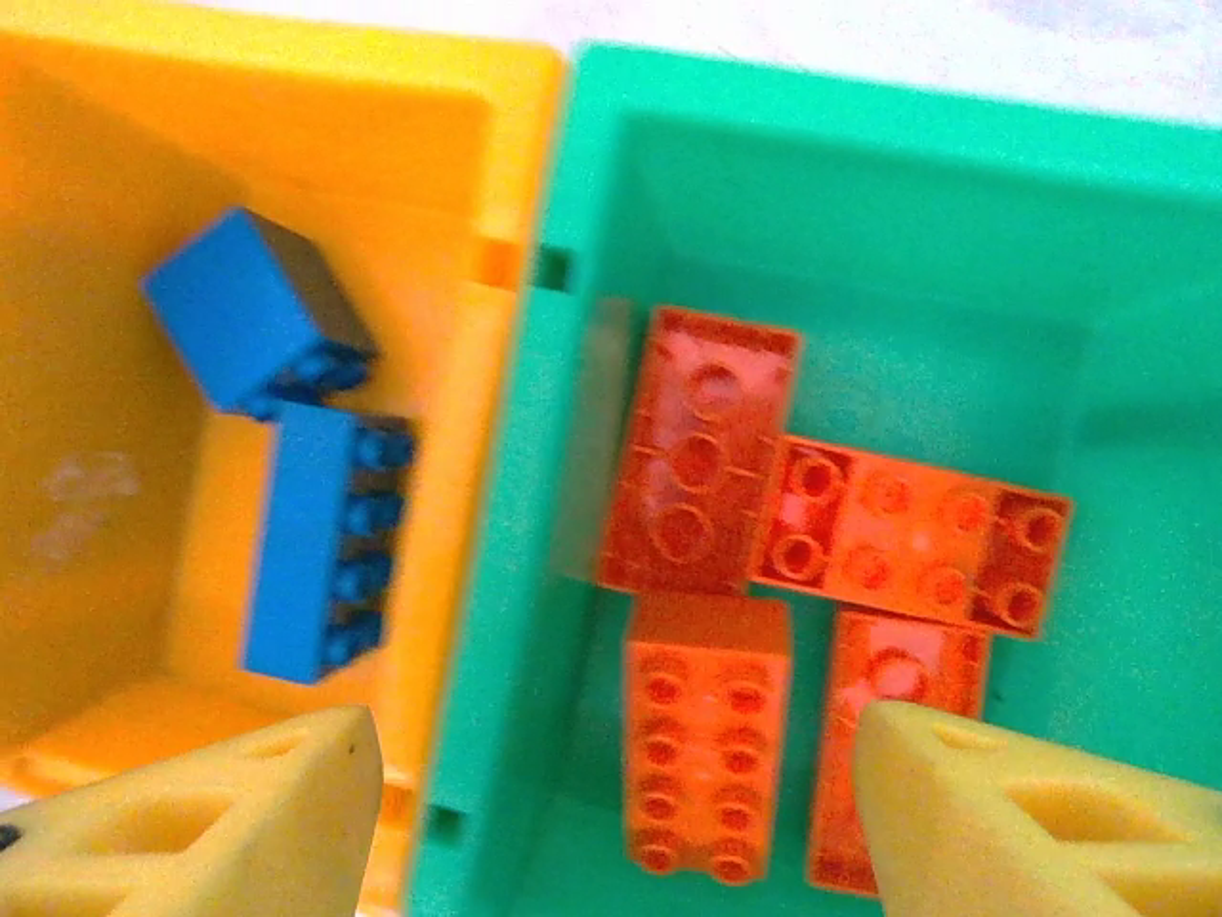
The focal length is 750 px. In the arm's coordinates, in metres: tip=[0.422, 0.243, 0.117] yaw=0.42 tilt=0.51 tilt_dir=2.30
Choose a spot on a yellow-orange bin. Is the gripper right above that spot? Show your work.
Yellow-orange bin: pixel (115, 115)
Spot straight below the gripper: (659, 651)
Gap right in the image ≈ -0.113 m
Gap up in the image ≈ 0.112 m
Image right, in the arm's axes = (cos(yaw), sin(yaw)) = (cos(0.42), sin(0.42)) = (0.913, 0.408)
Image up, in the arm's axes = (-sin(yaw), cos(yaw)) = (-0.408, 0.913)
Move = gap right · image right + gap up · image up = -0.113 · (0.913, 0.408) + 0.112 · (-0.408, 0.913) = (-0.149, 0.056) m
New position = tip + move = (0.422, 0.243) + (-0.149, 0.056) = (0.273, 0.299) m
Length of the move = √((-0.149)² + 0.056²) = 0.159 m
Lined up (within 0.02 m)? 0.159 ≥ 0.02, so no
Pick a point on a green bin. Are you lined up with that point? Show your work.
Green bin: pixel (575, 172)
Spot straight below the gripper: (659, 651)
Gap right in the image ≈ -0.007 m
Gap up in the image ≈ 0.079 m
Image right, in the arm's axes = (cos(yaw), sin(yaw)) = (cos(0.42), sin(0.42)) = (0.913, 0.408)
Image up, in the arm's axes = (-sin(yaw), cos(yaw)) = (-0.408, 0.913)
Move = gap right · image right + gap up · image up = -0.007 · (0.913, 0.408) + 0.079 · (-0.408, 0.913) = (-0.039, 0.069) m
New position = tip + move = (0.422, 0.243) + (-0.039, 0.069) = (0.383, 0.312) m
Length of the move = √((-0.039)² + 0.069²) = 0.079 m
Lined up (within 0.02 m)? 0.079 ≥ 0.02, so no
